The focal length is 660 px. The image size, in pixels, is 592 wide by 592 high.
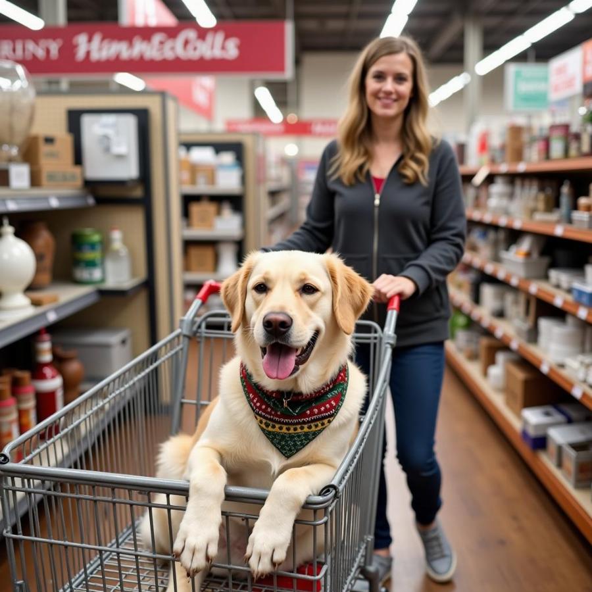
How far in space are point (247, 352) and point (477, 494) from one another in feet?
7.13

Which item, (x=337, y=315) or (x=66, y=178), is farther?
(x=66, y=178)

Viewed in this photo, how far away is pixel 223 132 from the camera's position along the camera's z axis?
7.93 meters

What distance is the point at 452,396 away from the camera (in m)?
5.11

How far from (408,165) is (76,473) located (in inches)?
59.4

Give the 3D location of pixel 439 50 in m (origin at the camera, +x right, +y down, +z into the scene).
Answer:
(3.85, -6.57, 17.77)

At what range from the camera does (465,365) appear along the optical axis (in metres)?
5.32

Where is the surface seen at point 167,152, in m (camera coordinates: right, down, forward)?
(-0.84, -0.94, 4.33)

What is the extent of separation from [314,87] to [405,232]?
18530 mm

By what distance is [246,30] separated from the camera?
5367 mm

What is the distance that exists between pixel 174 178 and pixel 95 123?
2.12 feet

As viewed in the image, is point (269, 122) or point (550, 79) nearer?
point (550, 79)

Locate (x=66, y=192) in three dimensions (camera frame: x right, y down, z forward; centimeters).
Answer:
(-131, -59, 377)

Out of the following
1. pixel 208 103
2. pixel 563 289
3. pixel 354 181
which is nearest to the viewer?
pixel 354 181

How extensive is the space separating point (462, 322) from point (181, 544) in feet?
16.0

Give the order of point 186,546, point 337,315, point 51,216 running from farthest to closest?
point 51,216 → point 337,315 → point 186,546

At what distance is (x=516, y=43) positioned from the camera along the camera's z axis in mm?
12766

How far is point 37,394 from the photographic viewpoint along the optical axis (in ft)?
10.9

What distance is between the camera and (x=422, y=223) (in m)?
2.31

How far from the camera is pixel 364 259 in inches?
92.2

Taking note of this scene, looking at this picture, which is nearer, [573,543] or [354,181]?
[354,181]

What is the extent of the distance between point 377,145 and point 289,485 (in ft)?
4.72

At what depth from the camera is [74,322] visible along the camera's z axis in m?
4.46
